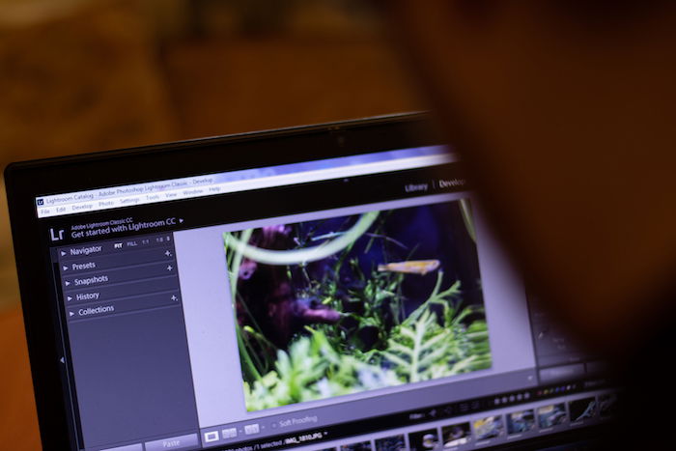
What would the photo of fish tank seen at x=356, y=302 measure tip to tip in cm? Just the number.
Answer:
12.8
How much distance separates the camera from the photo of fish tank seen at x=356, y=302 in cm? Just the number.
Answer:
56.3
